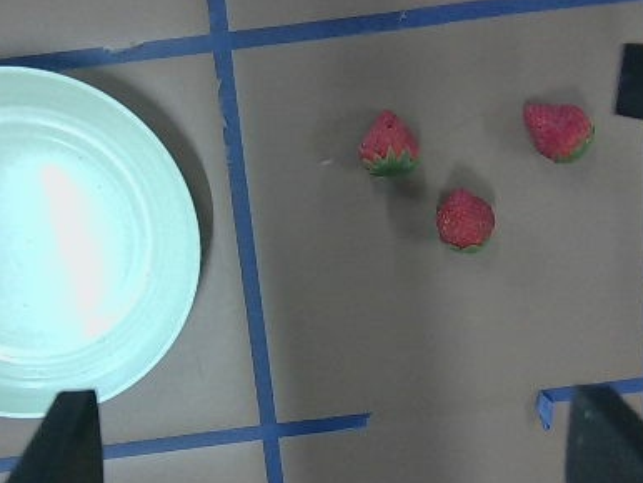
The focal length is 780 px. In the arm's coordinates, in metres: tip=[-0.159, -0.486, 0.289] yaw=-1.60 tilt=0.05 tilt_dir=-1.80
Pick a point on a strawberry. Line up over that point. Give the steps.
Strawberry: pixel (560, 127)
Going straight down, the gripper lands at: (282, 178)
Gap right in the picture ~ 0.148 m
Gap up in the picture ~ 0.028 m
Picture right, in the arm's axes = (cos(yaw), sin(yaw)) = (cos(-1.60), sin(-1.60)) = (-0.029, -1.000)
Picture up, in the arm's axes = (-sin(yaw), cos(yaw)) = (1.000, -0.029)
Move = gap right * picture right + gap up * picture up = 0.148 * (-0.029, -1.000) + 0.028 * (1.000, -0.029) = (0.024, -0.149) m
New position = tip + move = (-0.159, -0.486) + (0.024, -0.149) = (-0.135, -0.635) m
Distance to move = sqrt(0.024**2 + (-0.149)**2) = 0.151 m
Lined up already (within 0.02 m)? 0.151 >= 0.02, so no
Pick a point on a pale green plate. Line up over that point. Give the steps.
Pale green plate: pixel (17, 232)
Going straight down, the gripper lands at: (282, 178)
Gap right in the picture ~ -0.149 m
Gap up in the picture ~ -0.025 m
Picture right, in the arm's axes = (cos(yaw), sin(yaw)) = (cos(-1.60), sin(-1.60)) = (-0.029, -1.000)
Picture up, in the arm's axes = (-sin(yaw), cos(yaw)) = (1.000, -0.029)
Move = gap right * picture right + gap up * picture up = -0.149 * (-0.029, -1.000) + (-0.025) * (1.000, -0.029) = (-0.021, 0.150) m
New position = tip + move = (-0.159, -0.486) + (-0.021, 0.150) = (-0.180, -0.336) m
Distance to move = sqrt((-0.021)**2 + 0.150**2) = 0.151 m
Lined up already (within 0.02 m)? 0.151 >= 0.02, so no
